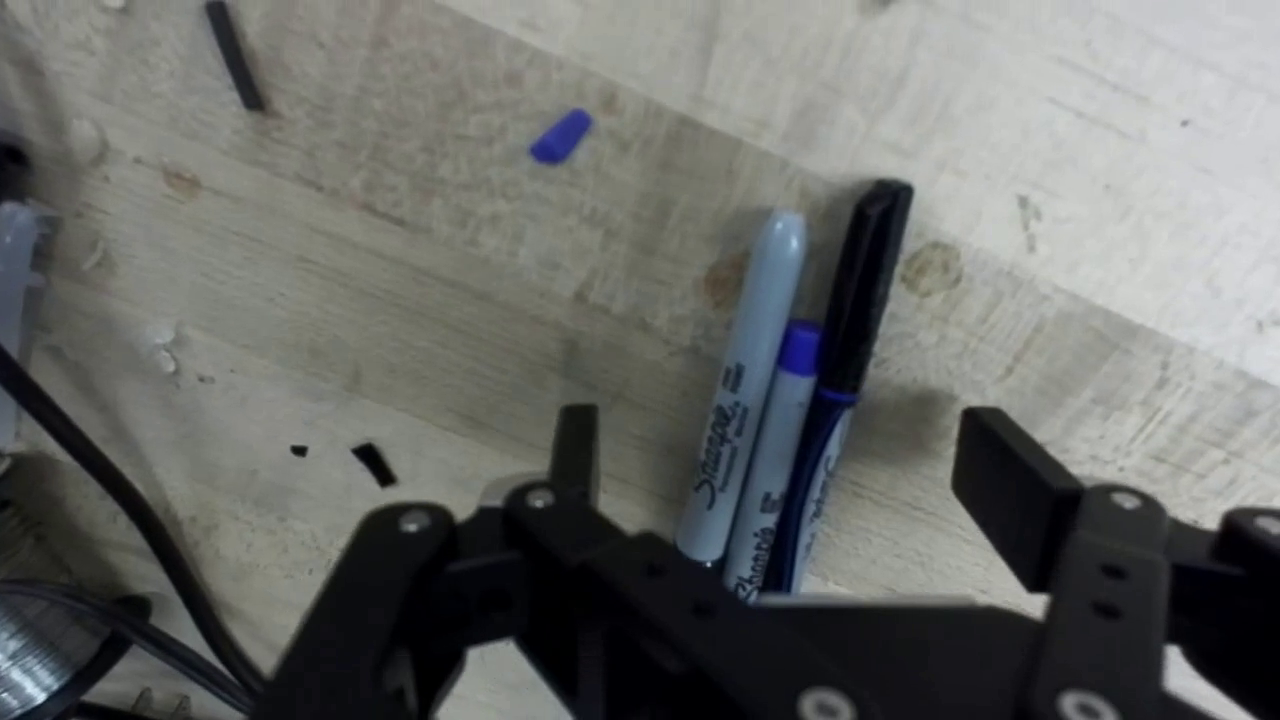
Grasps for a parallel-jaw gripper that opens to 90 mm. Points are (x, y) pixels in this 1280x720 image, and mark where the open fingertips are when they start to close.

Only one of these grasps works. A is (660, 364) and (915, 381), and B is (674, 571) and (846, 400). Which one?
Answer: A

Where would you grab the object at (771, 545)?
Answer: [[664, 376], [897, 412]]

